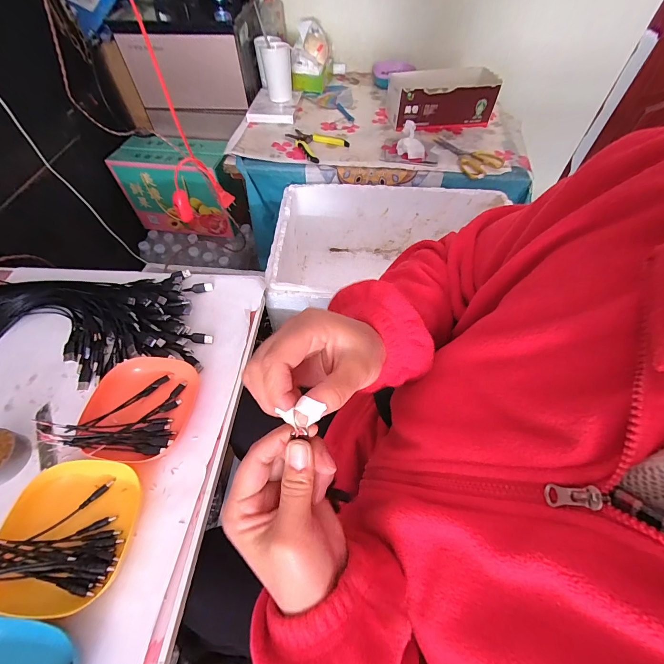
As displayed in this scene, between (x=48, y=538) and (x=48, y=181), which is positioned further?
(x=48, y=181)

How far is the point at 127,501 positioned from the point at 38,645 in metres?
0.129

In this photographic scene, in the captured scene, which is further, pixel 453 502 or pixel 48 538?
pixel 48 538

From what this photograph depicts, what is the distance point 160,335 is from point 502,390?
18.30 inches

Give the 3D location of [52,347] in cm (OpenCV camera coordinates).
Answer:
(-44.5, 2.5, 51.3)

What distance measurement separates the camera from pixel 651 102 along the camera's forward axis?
1277 millimetres

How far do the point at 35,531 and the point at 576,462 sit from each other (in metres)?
0.507

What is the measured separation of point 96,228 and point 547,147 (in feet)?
6.192

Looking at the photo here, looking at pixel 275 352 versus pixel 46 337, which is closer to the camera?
pixel 275 352

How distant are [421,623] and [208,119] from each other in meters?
1.160

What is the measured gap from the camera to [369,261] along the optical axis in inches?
35.35

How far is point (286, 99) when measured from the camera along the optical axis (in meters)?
0.911

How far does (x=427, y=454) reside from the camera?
9.68 inches

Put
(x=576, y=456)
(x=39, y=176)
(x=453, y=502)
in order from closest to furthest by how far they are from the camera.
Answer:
(x=576, y=456) → (x=453, y=502) → (x=39, y=176)

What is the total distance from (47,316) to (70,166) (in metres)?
0.540

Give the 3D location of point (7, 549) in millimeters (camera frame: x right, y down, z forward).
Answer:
(-337, 226, 336)

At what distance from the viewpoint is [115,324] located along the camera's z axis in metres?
0.502

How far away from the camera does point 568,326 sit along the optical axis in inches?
7.51

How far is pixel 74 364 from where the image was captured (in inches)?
19.14

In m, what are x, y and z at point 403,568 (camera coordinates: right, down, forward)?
(0.052, 0.173, 0.235)

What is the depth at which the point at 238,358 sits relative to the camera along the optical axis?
19.22 inches

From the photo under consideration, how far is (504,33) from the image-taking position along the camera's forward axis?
1.018 meters

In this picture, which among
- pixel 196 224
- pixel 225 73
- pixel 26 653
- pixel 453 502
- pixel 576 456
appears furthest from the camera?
pixel 196 224
